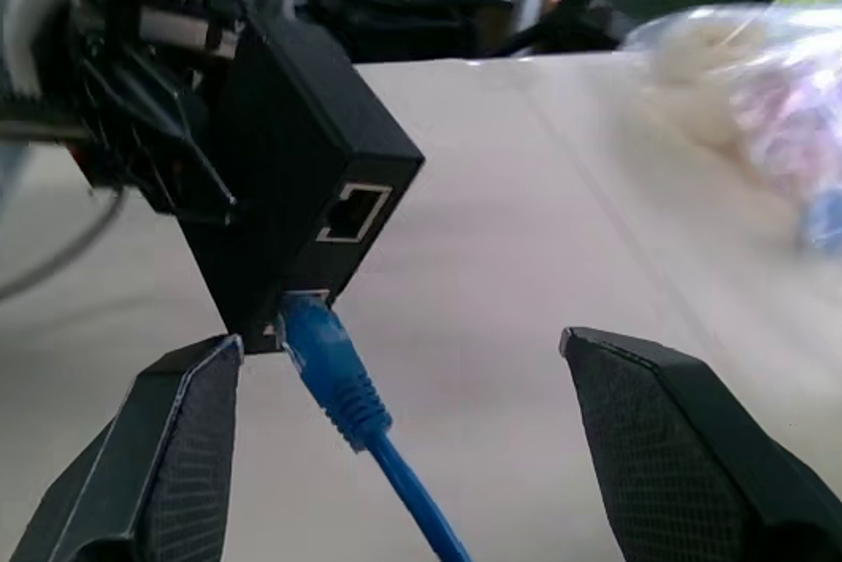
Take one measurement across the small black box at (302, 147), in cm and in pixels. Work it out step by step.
Actual size ≈ 5.8 cm
Edge pixels: (211, 293), (353, 67)
Size in the image = sqrt((353 - 211)^2 + (293 - 67)^2) = 267 px
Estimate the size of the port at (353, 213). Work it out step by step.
Actual size ≈ 1.4 cm
Edge pixels: (336, 242), (371, 184)
Size in the image = sqrt((371 - 336)^2 + (242 - 184)^2) = 68 px
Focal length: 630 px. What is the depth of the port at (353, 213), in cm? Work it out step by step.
Distance from the camera = focal length * actual size / size in the image = 630 * 1.4 / 68 = 13.0 cm
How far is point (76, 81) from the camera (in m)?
0.16
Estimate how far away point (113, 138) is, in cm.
15.1
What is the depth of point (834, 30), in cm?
45.1
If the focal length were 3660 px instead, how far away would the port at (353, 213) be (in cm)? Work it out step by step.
Distance from the camera = focal length * actual size / size in the image = 3660 * 1.4 / 68 = 75.4 cm
